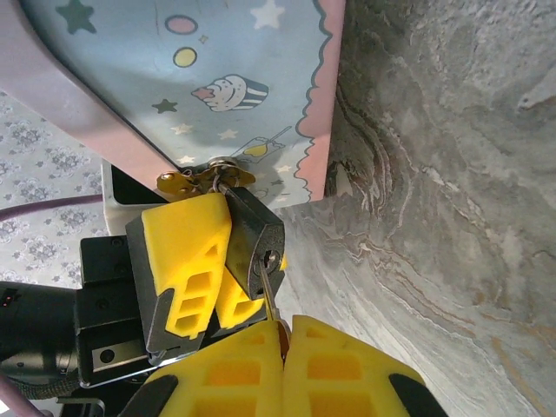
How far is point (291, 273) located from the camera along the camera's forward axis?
1.153 ft

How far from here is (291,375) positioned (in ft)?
0.207

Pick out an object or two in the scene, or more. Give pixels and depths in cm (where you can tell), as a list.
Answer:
- small black padlock (252, 228): 11.8 cm
- brass hasp (201, 179): 13.3 cm
- pale blue cartoon tin (174, 79)
- thin key (268, 293)

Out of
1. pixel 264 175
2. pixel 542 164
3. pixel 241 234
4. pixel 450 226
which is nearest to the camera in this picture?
pixel 542 164

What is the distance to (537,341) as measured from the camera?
0.252ft

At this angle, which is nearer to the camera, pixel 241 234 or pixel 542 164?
pixel 542 164

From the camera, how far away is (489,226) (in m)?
0.086

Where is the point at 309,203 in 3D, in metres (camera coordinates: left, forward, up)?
(-0.022, 0.248, 0.004)

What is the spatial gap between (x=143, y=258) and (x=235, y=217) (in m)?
0.041

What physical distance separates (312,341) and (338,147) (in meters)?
0.123

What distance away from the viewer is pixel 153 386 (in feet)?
0.199

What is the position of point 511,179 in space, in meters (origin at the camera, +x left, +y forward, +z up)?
(-0.054, 0.078, 0.007)

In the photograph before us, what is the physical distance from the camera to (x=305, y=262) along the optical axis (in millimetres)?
289

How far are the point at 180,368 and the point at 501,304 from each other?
7.9 cm

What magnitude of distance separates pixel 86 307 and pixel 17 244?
0.667 m

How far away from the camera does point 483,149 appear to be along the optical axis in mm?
84

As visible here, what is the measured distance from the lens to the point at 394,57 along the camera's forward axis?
116mm

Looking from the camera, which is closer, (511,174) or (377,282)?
(511,174)
